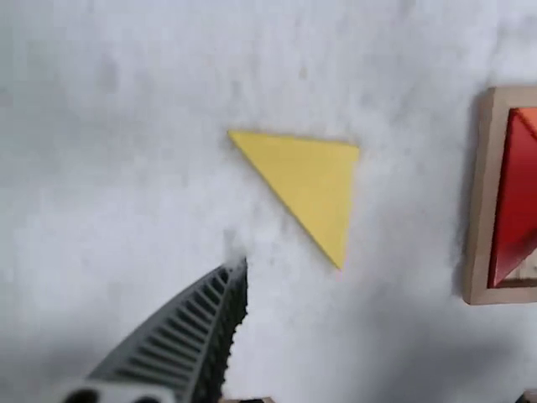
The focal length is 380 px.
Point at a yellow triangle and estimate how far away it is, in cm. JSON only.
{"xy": [308, 172], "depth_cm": 19.4}
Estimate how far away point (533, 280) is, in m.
0.207
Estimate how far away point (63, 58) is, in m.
0.175
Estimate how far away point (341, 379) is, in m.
0.227
